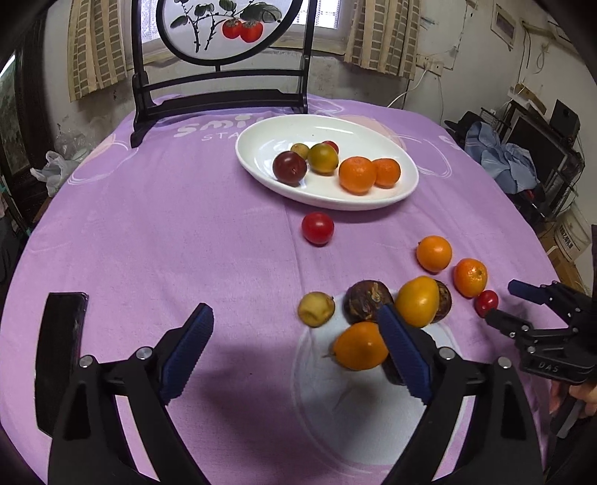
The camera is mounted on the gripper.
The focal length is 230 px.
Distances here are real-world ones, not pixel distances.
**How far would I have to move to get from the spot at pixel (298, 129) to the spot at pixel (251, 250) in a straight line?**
25.8 centimeters or so.

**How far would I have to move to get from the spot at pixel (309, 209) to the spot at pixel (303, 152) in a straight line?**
8.9 centimeters or so.

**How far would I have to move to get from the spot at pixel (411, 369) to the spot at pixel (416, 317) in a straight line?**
8.4 centimeters or so.

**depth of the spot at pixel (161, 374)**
The depth is 6.1 centimeters.

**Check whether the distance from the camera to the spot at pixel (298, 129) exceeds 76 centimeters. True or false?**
false

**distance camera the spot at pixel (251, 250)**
20.8 centimeters or so.

